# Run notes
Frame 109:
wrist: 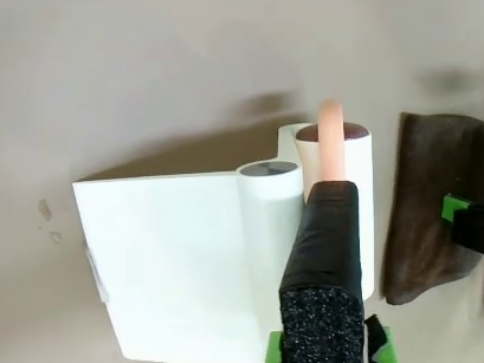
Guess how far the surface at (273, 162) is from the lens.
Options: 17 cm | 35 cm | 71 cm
17 cm
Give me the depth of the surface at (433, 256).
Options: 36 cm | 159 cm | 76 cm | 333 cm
36 cm
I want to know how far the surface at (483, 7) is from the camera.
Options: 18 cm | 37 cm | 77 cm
37 cm
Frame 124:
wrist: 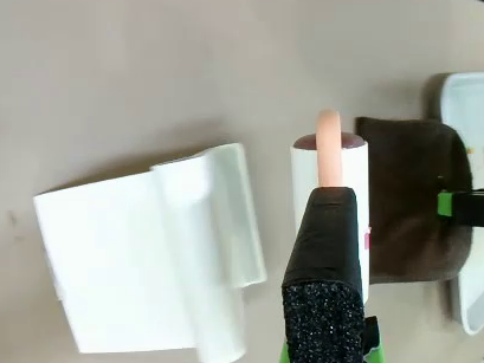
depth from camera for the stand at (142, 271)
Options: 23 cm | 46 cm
23 cm
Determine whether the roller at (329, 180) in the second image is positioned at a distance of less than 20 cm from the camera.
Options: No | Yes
Yes
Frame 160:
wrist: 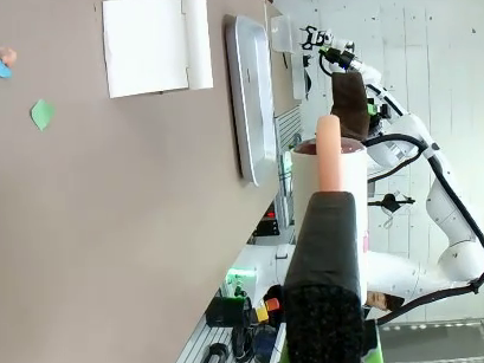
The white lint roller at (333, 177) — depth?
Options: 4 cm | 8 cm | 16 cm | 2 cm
16 cm
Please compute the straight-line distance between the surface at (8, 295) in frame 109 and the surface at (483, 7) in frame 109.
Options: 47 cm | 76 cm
47 cm
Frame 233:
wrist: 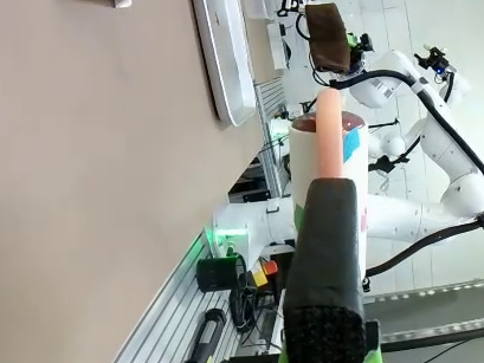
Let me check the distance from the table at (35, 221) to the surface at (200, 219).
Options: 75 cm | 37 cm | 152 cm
37 cm
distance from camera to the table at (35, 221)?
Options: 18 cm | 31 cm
31 cm
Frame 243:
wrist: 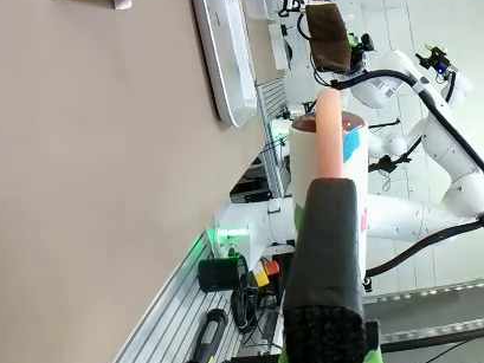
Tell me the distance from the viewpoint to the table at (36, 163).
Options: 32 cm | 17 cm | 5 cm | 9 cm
32 cm
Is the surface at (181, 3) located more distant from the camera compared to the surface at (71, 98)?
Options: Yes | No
Yes
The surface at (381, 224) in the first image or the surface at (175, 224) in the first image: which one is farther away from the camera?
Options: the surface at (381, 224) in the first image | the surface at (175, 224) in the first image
the surface at (381, 224) in the first image
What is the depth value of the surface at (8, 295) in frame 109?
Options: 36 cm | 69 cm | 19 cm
19 cm
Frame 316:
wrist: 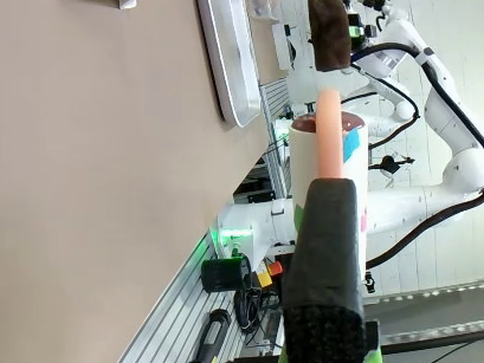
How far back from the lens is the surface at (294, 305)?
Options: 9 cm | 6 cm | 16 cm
9 cm
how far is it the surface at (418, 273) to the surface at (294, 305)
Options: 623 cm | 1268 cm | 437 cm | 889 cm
437 cm
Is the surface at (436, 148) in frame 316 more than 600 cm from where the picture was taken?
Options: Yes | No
No
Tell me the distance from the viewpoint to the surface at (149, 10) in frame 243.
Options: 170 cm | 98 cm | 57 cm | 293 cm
57 cm
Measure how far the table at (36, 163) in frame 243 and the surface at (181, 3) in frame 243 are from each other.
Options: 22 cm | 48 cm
48 cm
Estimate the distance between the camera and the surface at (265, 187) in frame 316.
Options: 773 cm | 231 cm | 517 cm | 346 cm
231 cm
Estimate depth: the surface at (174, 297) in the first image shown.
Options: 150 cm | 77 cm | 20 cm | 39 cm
20 cm
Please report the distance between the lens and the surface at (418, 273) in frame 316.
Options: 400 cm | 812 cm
400 cm
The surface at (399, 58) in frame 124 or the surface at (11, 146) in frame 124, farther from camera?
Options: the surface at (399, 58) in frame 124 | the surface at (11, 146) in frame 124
the surface at (399, 58) in frame 124
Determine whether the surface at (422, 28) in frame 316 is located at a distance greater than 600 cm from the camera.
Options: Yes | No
No
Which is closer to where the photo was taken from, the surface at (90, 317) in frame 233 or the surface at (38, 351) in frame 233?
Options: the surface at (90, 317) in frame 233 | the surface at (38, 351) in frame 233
the surface at (38, 351) in frame 233
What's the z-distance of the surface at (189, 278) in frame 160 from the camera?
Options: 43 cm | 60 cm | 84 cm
60 cm
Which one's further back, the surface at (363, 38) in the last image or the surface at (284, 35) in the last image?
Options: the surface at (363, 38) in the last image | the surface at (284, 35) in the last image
the surface at (284, 35) in the last image
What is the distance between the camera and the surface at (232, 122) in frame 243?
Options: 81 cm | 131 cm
81 cm
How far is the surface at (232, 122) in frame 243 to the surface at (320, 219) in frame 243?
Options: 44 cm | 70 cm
70 cm
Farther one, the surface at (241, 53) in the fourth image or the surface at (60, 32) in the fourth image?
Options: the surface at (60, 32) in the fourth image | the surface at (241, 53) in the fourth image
the surface at (241, 53) in the fourth image
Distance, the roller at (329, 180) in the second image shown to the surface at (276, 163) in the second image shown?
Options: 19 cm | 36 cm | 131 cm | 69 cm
19 cm
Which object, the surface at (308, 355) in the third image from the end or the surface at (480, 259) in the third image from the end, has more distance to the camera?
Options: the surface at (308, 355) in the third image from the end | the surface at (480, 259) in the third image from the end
the surface at (480, 259) in the third image from the end
